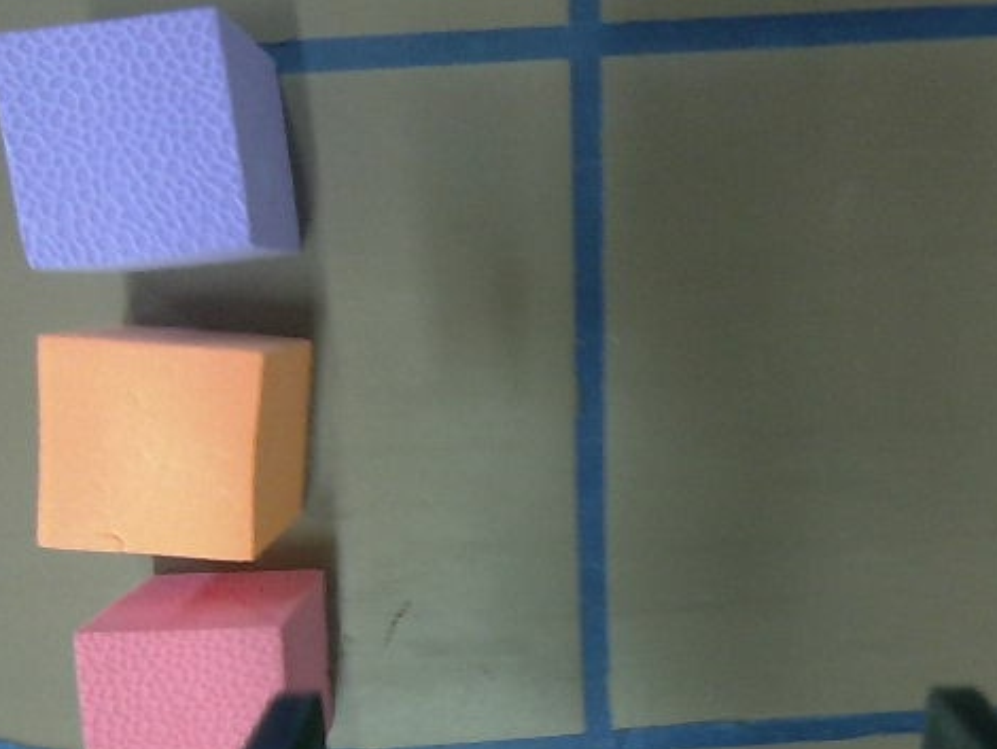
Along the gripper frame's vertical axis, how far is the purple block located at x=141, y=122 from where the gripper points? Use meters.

The TCP, moving up or down in the end effector's frame to center on the purple block located at x=141, y=122, needs to go 0.105 m up.

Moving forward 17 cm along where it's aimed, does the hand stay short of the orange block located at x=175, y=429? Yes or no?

No.

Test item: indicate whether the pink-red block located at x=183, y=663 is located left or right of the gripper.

For the pink-red block located at x=183, y=663, it's left.

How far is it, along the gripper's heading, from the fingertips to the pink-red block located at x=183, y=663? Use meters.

Roughly 0.121 m.

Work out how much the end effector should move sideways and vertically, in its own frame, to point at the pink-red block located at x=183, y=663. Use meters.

It's 0.122 m to the left and 0.044 m down in the gripper's frame.

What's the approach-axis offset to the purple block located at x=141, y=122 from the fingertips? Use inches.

About 4.5 in.

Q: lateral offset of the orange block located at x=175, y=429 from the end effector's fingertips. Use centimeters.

It's 11.6 cm to the left.

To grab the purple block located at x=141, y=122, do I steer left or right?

Left!

